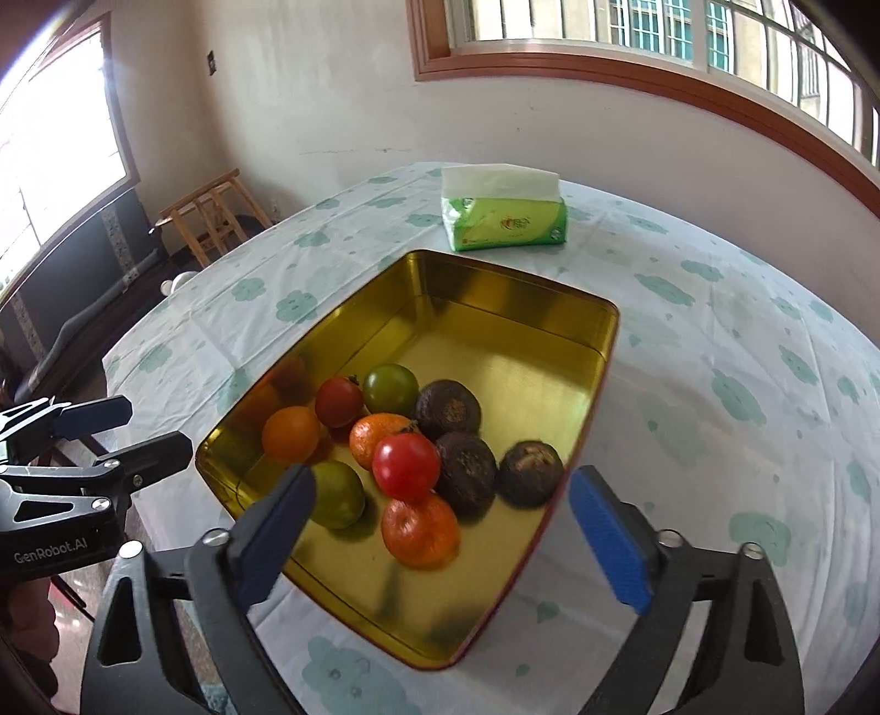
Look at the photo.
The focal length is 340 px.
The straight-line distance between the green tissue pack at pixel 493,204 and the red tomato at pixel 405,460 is twenty-nine centimetres.
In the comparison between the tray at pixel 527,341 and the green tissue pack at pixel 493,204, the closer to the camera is the tray.
